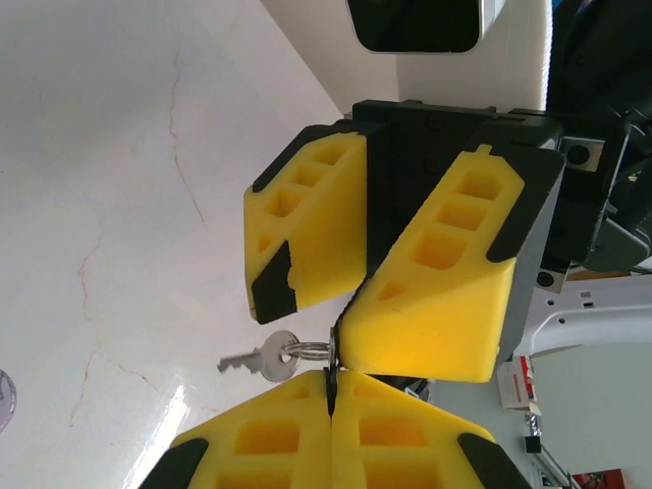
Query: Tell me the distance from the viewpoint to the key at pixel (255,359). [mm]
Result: The depth is 322 mm.
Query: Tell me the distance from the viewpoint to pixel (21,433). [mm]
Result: The depth is 197 mm.
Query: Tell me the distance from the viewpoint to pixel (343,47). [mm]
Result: The depth is 550 mm.
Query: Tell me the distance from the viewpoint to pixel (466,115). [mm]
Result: The depth is 126 mm.
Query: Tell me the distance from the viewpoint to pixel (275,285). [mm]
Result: The depth is 106 mm.
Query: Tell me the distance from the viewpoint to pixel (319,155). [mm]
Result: The depth is 129 mm.
